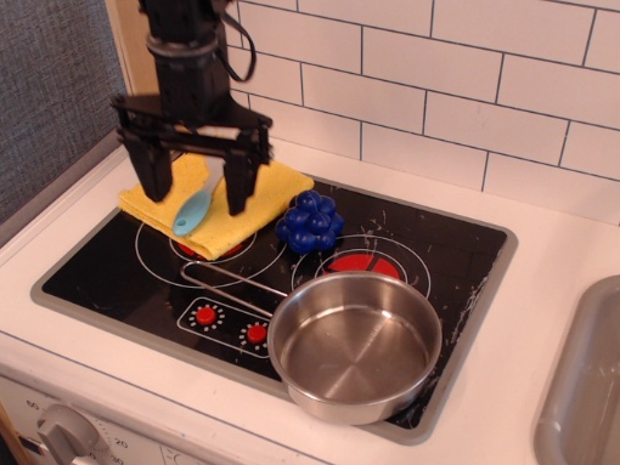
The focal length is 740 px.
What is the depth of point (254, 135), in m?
0.45
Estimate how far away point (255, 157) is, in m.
0.46
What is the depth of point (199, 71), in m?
0.42
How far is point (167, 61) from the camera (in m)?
0.42
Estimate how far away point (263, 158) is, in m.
0.46
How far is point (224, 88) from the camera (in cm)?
46.1
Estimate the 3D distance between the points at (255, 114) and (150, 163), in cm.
7.7
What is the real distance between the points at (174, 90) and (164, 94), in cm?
0.7
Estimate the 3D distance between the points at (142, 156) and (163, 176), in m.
0.03
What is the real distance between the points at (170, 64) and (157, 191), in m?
0.09
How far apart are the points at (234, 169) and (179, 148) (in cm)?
4.0
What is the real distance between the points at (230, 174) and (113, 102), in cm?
8.4
